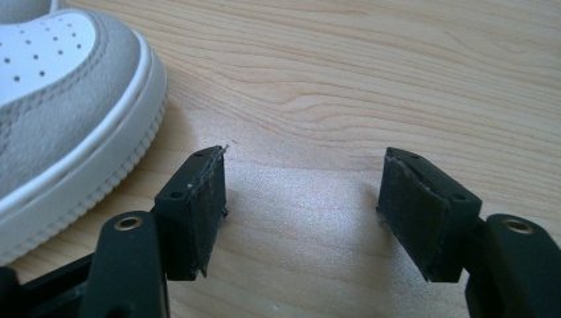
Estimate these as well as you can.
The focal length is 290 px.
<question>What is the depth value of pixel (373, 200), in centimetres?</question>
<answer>10.8 cm</answer>
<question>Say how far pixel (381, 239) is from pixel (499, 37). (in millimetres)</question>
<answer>135 mm</answer>
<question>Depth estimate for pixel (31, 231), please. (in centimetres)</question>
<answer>8.3 cm</answer>
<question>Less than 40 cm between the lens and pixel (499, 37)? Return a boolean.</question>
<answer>true</answer>
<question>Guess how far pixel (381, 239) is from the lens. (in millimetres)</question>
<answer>101 mm</answer>
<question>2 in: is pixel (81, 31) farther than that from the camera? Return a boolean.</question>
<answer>true</answer>
